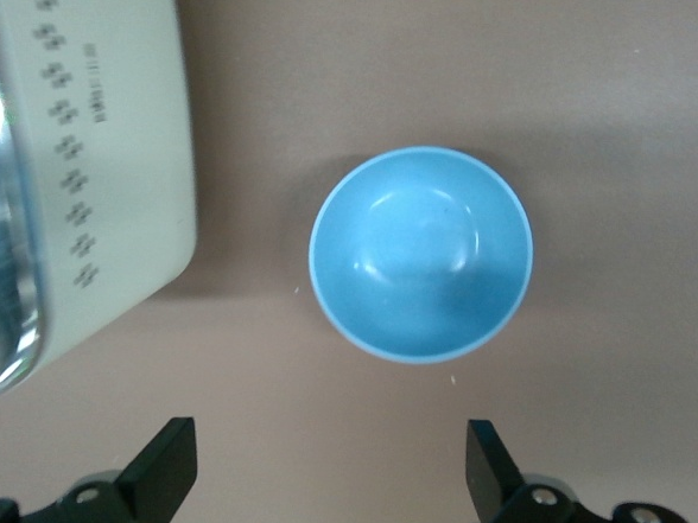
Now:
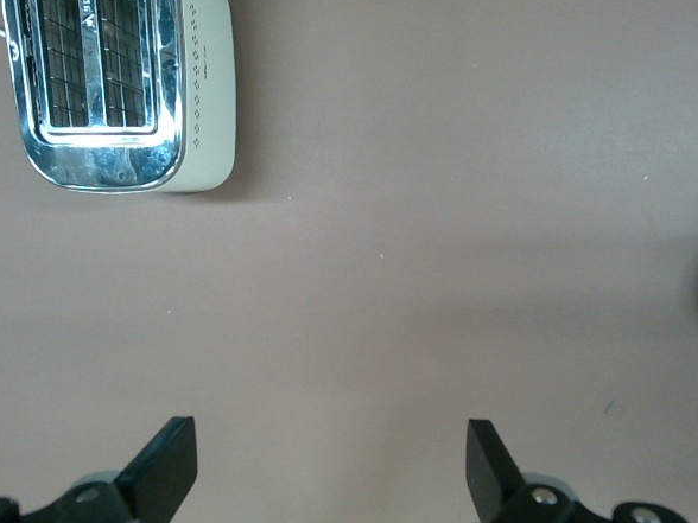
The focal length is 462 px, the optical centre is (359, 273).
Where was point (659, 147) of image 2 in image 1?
out of view
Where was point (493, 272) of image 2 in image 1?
[639, 404]
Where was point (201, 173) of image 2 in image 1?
[118, 309]
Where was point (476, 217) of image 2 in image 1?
[620, 321]
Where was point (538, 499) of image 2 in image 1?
on the gripper
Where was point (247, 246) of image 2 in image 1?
[230, 367]
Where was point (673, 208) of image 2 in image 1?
out of view
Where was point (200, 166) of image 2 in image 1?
[109, 306]
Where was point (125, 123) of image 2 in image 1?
out of view
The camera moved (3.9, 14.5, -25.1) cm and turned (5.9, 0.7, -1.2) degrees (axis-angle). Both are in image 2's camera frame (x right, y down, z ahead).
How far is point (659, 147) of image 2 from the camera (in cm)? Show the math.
Same point in image 1: out of view, so can't triangulate
Depth by eye ≈ 56.3 cm
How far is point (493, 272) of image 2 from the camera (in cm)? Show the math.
Same point in image 1: (639, 404)
Lens distortion: small
With the camera's turn undone = (639, 404) rotated by (-5.9, -0.7, 1.2) degrees = (638, 462)
Disparity in y = 462 - 272 = 190 px
Pixels from centre = 462 - 273 = 189 px
Depth = (focal length · move down - pixels from centre · move ahead) / disparity = (462 · 14.5 - 189 · (-25.1)) / 190 = (6699 - (-4743.9)) / 190 = 11442.9 / 190 = 60.2 cm
